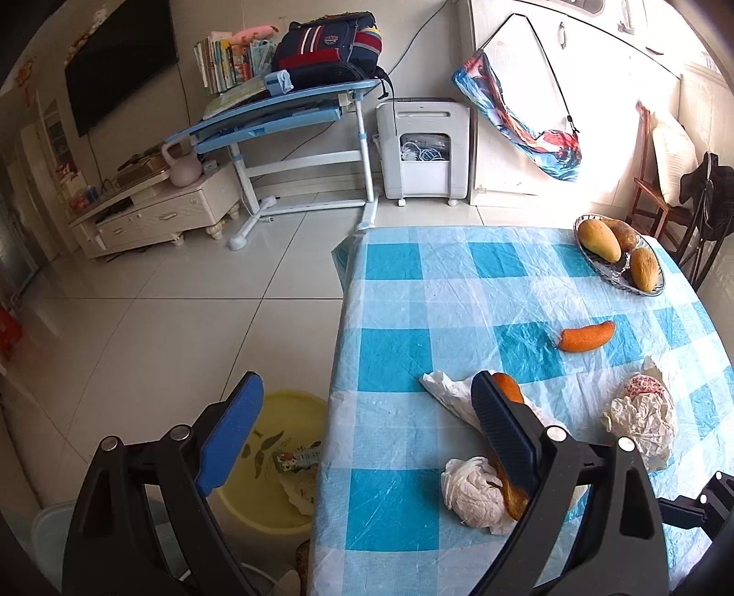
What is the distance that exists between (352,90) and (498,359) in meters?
0.906

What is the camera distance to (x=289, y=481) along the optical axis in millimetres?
462

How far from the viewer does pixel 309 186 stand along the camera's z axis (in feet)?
4.647

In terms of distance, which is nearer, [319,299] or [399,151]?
[319,299]

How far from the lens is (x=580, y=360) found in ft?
0.606

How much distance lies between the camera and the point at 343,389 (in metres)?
0.198

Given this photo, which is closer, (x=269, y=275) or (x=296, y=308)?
(x=296, y=308)

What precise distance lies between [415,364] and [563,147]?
3.822 feet

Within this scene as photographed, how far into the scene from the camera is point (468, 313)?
0.234 metres

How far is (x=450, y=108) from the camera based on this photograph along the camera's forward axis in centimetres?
85.5

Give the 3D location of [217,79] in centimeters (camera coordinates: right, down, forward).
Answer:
(-63.6, -94.0, 81.6)

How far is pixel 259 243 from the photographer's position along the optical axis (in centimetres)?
116.1

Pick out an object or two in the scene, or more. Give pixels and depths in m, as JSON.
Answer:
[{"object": "yellow plastic basin", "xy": [275, 463], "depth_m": 0.443}]

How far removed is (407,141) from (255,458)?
114.3 cm

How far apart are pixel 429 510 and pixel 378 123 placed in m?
1.115

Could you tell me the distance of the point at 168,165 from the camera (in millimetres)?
1005

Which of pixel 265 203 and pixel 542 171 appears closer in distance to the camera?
pixel 542 171

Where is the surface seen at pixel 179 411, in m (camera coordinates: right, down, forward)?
(-0.539, 0.328, 0.644)
